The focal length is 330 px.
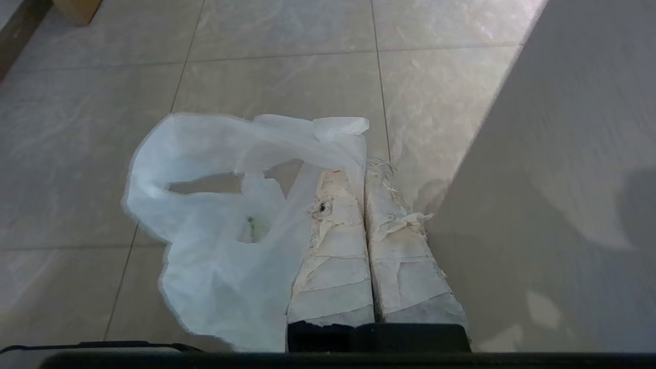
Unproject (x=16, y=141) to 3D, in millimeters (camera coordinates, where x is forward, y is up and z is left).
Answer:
(930, 130, 887)

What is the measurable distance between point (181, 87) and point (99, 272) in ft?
1.851

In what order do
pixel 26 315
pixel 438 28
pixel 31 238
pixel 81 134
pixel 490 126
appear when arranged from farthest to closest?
pixel 438 28 > pixel 81 134 > pixel 31 238 > pixel 26 315 > pixel 490 126

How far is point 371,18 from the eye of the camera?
3.617 feet

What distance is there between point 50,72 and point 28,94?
9.9 centimetres

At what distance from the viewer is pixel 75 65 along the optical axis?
1.080m

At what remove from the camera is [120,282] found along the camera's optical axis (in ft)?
2.360

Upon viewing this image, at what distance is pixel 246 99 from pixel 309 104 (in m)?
0.188

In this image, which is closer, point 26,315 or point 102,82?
point 26,315

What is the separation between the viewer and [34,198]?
32.89 inches

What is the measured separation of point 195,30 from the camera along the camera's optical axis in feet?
3.708

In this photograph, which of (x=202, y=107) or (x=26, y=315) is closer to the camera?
(x=26, y=315)

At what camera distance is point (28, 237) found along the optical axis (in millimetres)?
783

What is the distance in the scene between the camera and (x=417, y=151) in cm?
83.6

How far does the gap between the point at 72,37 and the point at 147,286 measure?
3.300ft

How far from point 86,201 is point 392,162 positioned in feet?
2.539

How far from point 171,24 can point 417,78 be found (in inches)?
34.54

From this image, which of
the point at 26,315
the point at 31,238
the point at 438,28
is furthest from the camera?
the point at 438,28

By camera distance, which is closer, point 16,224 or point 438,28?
point 16,224

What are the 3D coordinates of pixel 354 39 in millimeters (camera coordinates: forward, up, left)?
(1056, 474, -84)

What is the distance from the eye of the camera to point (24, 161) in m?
0.894

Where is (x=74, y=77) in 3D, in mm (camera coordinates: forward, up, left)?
(1052, 353, 819)

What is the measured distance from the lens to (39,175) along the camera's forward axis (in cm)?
87.1
